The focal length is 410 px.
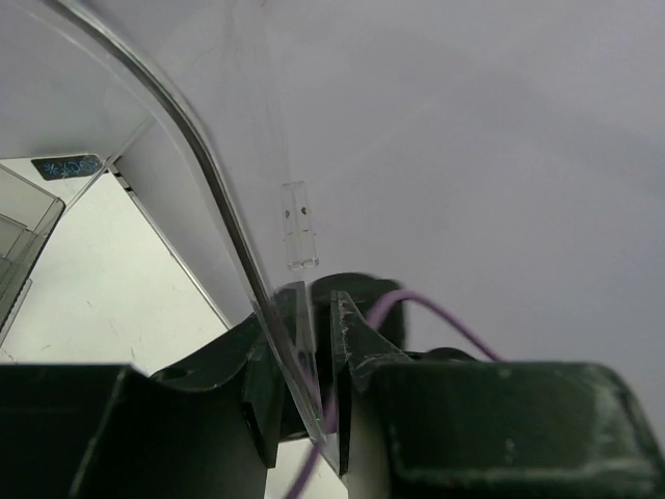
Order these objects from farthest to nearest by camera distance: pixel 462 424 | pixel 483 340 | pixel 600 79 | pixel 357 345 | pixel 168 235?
pixel 168 235 > pixel 483 340 > pixel 600 79 > pixel 357 345 > pixel 462 424

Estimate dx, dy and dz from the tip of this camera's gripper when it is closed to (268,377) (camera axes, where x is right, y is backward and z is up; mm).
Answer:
(-8, 53, -13)

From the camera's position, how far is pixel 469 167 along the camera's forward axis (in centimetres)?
53.1

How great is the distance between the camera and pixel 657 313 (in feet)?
1.616

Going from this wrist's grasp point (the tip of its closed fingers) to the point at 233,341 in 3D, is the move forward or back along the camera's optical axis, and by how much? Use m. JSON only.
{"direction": "back", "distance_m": 0.055}

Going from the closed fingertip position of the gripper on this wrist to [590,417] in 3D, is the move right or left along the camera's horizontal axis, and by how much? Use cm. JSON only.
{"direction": "right", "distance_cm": 2.6}

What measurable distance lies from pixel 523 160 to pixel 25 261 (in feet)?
1.757

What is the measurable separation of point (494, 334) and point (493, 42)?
0.380 metres

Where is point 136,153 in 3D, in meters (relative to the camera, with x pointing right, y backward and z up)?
(-0.318, -0.686, 0.170)

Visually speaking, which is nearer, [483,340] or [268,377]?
[268,377]

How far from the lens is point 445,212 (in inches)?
21.96

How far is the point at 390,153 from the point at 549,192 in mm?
207

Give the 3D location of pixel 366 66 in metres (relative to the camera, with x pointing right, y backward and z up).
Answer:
(0.055, -0.539, 0.249)

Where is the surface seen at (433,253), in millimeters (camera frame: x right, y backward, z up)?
(155, -579, 1)

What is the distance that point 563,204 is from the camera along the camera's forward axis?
0.499 m

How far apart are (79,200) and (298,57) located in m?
0.362

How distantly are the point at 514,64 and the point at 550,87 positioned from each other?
0.161 ft

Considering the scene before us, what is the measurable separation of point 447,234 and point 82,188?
1.703ft

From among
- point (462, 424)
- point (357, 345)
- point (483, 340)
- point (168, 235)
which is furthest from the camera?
point (168, 235)

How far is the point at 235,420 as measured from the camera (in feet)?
0.211

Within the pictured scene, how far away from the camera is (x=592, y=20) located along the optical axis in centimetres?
44.7

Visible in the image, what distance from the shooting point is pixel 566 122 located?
0.477 meters

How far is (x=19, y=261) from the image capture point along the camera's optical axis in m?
0.330

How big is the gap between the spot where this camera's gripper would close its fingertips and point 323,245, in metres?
0.480

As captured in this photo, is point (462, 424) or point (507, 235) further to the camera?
point (507, 235)

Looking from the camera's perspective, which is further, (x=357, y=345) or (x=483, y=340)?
(x=483, y=340)

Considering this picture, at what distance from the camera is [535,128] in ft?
1.608
